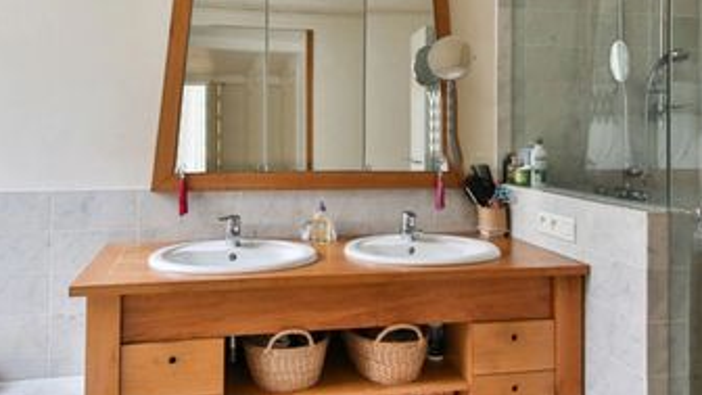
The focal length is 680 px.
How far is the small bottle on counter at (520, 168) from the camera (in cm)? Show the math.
Edges: (523, 147), (520, 186)
True size ≈ 13.9 cm
Apparent size = √((523 − 520)² + (186 − 147)²) = 39 px
Distance = focal length × true size ÷ apparent size = 680 × 13.9 ÷ 39 = 242.4 cm
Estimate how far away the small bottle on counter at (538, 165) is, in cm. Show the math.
Edges: (538, 138), (538, 187)
True size ≈ 16.7 cm
Apparent size = 187 − 138 = 49 px
Distance = focal length × true size ÷ apparent size = 680 × 16.7 ÷ 49 = 231.8 cm
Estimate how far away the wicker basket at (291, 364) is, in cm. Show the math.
Edges: (243, 351), (327, 351)
True size ≈ 22.9 cm
Apparent size = 327 − 243 = 84 px
Distance = focal length × true size ÷ apparent size = 680 × 22.9 ÷ 84 = 185.4 cm
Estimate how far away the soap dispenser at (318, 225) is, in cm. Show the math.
Edges: (320, 200), (320, 245)
True size ≈ 15.5 cm
Apparent size = 245 − 200 = 45 px
Distance = focal length × true size ÷ apparent size = 680 × 15.5 ÷ 45 = 234.2 cm
